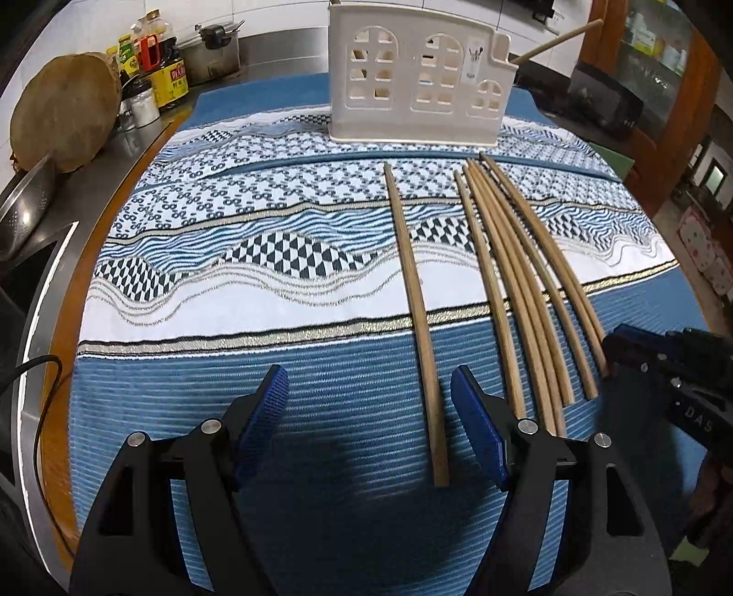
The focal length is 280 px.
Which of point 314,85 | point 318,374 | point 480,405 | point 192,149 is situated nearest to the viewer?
point 480,405

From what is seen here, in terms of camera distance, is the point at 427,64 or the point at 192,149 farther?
the point at 192,149

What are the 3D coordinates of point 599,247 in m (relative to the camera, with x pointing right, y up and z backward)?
(0.221, 0.047, -0.203)

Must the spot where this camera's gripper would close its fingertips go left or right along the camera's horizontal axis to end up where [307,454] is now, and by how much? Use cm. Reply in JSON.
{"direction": "left", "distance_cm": 2.8}

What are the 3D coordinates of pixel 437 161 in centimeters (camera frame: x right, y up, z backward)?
(6.5, 13.0, -24.4)

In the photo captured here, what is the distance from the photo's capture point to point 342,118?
0.229m

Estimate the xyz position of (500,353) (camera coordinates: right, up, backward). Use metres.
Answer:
(0.073, -0.032, -0.143)

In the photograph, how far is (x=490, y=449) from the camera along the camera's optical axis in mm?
71

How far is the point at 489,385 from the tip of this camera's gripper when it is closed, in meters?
0.064

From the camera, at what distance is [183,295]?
149mm

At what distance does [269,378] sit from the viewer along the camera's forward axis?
0.328ft

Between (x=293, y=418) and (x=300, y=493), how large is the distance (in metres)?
0.037

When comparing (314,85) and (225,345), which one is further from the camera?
(314,85)

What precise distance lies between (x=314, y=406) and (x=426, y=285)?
9.2 cm

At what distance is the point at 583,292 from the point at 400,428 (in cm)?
16.5

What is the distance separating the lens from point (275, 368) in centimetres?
10.8

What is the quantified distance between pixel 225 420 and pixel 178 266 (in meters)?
0.133

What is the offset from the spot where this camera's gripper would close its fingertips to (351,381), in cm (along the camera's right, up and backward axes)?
(-0.8, -0.6, -0.1)

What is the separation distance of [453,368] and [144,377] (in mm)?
175

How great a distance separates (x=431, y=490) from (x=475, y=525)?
0.101 feet

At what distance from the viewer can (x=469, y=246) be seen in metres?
0.185

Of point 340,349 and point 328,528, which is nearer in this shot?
point 328,528

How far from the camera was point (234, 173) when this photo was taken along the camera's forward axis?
214 millimetres

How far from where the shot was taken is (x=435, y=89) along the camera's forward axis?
0.679ft

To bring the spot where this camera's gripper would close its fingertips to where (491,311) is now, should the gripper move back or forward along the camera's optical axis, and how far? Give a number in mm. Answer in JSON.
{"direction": "forward", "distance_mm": 27}

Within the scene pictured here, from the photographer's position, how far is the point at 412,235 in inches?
7.32

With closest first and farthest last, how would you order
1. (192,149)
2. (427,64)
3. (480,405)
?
(480,405)
(427,64)
(192,149)
